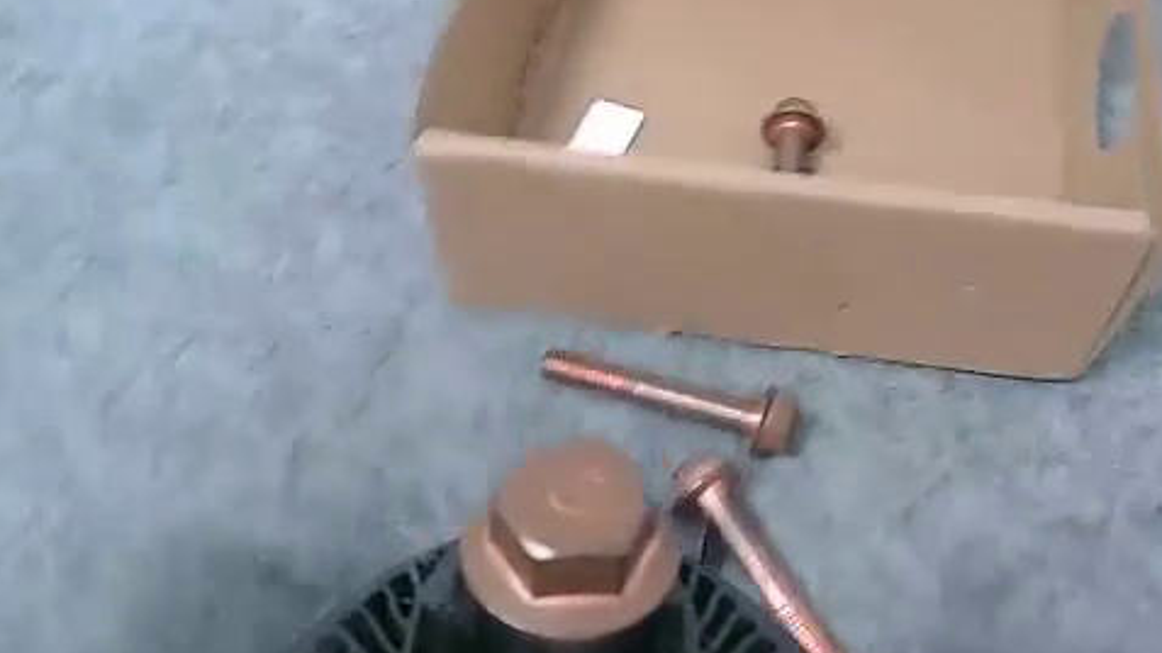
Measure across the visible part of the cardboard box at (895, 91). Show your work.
Actual size ≈ 19.8 cm
Edge pixels: (422, 91), (1160, 91)
Apparent size = 1160 - 422 = 738 px
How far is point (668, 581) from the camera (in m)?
0.12
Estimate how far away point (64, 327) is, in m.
0.34
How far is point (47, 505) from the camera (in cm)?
30.6
